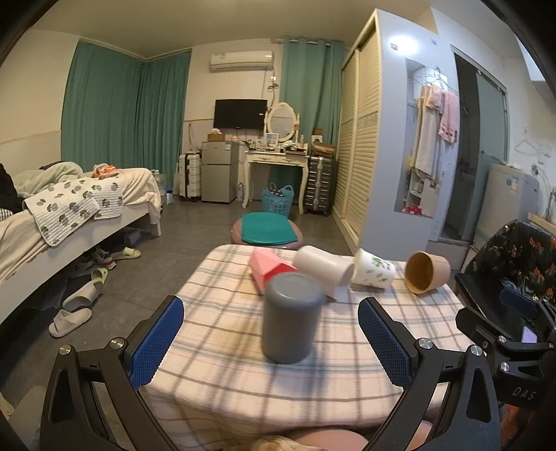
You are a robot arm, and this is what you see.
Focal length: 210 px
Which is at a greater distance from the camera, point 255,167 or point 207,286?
Point 255,167

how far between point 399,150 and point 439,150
Around 33.3 cm

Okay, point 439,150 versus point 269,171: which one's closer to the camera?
Point 439,150

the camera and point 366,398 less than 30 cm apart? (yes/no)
Yes

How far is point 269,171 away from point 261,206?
Around 50.1 cm

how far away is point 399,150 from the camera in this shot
Around 117.3 cm

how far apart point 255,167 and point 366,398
Around 279.0 cm

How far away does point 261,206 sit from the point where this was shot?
Around 269.6 cm

